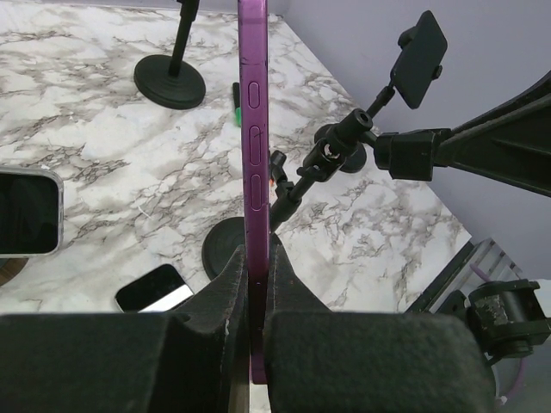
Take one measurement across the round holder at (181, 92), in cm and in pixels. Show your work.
True span ≈ 11.0 cm
Edges: (134, 70), (204, 94)
Span in pixels = √((204 − 134)² + (94 − 70)²) = 74 px
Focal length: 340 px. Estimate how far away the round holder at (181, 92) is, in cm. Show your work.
Depth = focal length × true span / span in pixels = 340 × 11.0 / 74 = 50.5 cm
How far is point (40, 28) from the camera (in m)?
0.50
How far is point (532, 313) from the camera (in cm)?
39.9
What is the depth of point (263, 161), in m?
0.10
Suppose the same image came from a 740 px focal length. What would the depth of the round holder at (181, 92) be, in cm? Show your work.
Depth = focal length × true span / span in pixels = 740 × 11.0 / 74 = 110.0 cm
